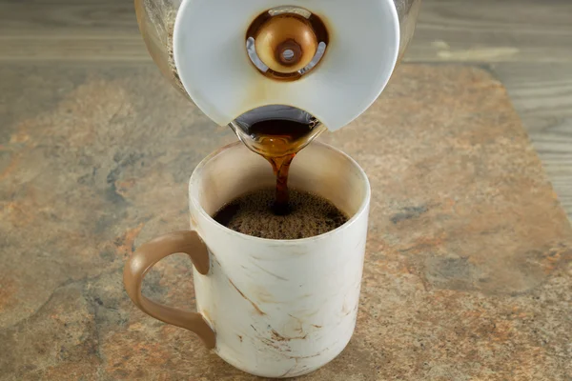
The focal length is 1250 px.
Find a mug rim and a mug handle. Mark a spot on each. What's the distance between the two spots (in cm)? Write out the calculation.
Mug rim: pixel (271, 240), depth ≈ 56.8 cm
Mug handle: pixel (150, 261), depth ≈ 57.8 cm
Difference across the image ≈ 5.7 cm
Depth difference = 57.8 − 56.8 = 1.0 cm
Distance = √(difference across the image² + depth difference²) = √(5.7² + 1.0²) = 5.8 cm
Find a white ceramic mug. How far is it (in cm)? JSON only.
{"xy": [267, 273], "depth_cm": 57.8}
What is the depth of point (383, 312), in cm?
67.3
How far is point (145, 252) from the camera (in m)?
0.58
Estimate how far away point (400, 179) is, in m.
0.78
